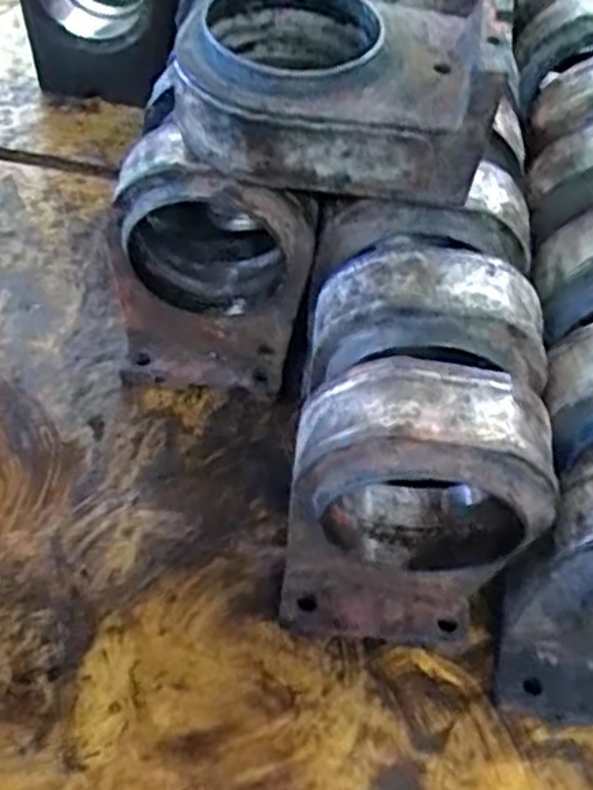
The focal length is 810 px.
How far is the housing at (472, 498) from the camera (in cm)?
76.6
